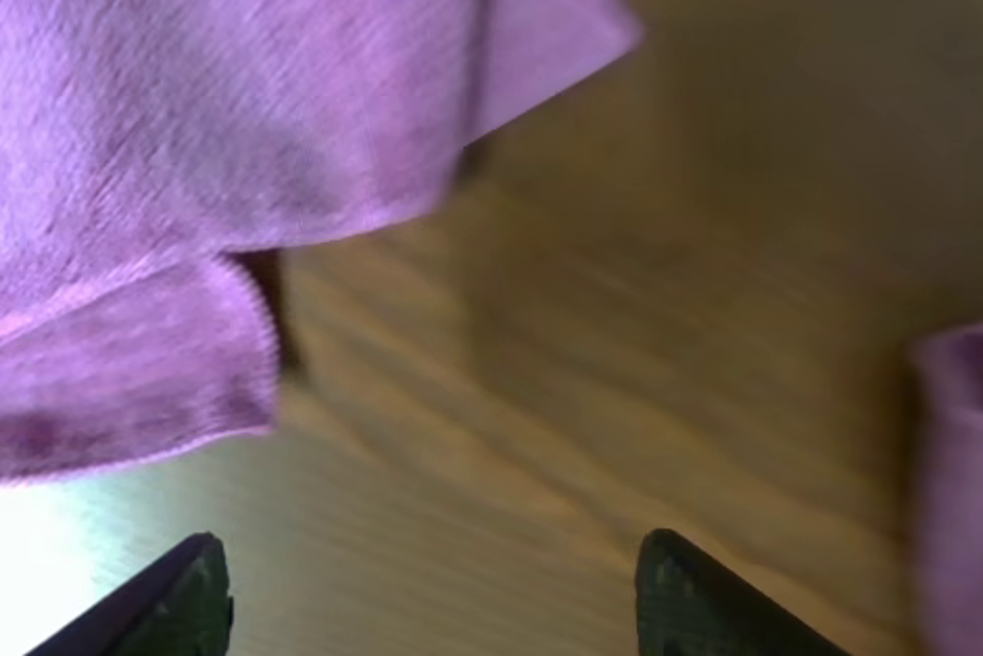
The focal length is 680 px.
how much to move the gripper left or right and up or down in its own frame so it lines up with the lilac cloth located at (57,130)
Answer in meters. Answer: The gripper should go 0.095 m left and 0.047 m up.
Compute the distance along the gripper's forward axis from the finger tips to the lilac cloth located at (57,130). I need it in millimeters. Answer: That'd be 106 mm.
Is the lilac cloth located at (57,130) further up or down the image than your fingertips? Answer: In the image, the lilac cloth located at (57,130) appears further up.
